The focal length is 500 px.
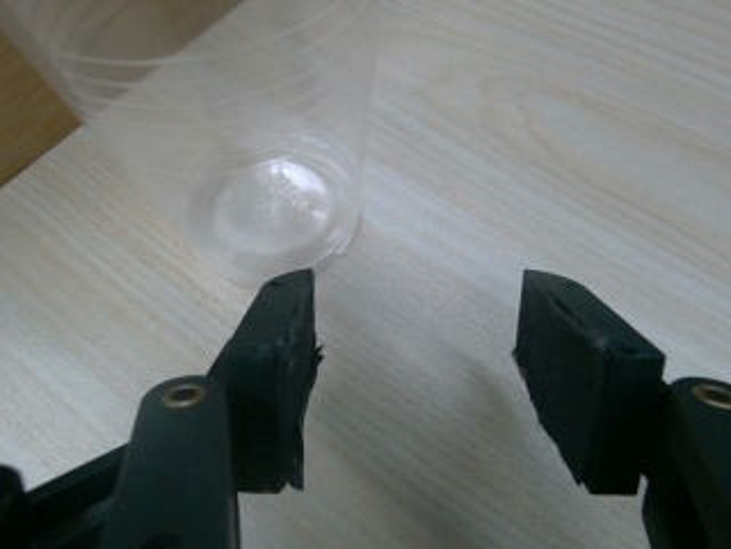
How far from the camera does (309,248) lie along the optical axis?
12.9 cm

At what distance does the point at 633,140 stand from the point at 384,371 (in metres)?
0.107

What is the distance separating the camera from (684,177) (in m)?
0.145

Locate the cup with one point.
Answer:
(234, 147)

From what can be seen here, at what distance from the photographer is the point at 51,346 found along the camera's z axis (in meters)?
0.123

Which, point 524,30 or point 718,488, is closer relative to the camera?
point 718,488

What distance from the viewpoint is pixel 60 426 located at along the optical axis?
0.373 ft

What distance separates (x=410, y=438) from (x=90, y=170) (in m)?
0.120

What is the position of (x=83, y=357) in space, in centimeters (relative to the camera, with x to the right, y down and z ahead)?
(-6.9, 2.0, 12.1)

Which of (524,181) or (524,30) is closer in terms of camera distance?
(524,181)

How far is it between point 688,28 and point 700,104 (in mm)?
39

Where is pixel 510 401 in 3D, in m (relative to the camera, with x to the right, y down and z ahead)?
(0.034, 0.030, 0.115)

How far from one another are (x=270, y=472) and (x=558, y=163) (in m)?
0.121

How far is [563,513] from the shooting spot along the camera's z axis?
104mm

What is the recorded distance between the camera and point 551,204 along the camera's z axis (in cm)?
14.1

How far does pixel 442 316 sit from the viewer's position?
0.411ft

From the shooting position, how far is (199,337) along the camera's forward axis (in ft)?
0.405

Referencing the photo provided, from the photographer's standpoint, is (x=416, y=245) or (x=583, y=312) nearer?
(x=583, y=312)
